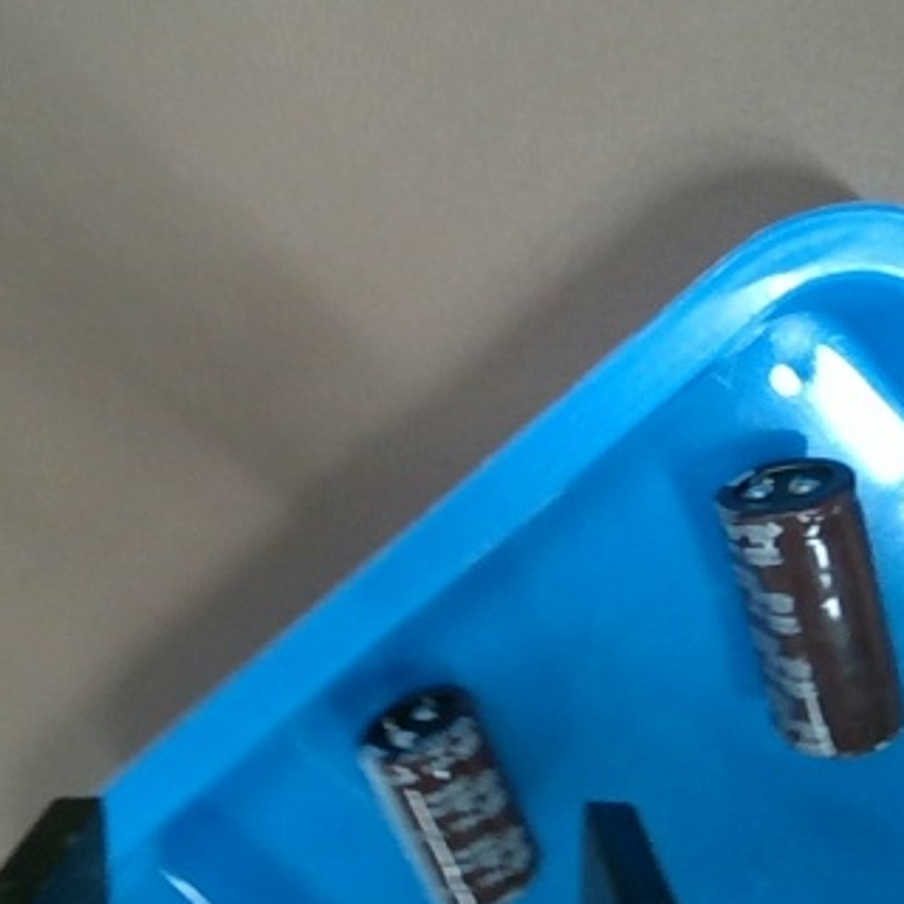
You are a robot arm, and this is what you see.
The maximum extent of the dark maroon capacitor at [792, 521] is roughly 6.6 cm.
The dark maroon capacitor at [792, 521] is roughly 2.7 cm across.
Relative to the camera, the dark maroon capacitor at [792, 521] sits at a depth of 22.4 cm.
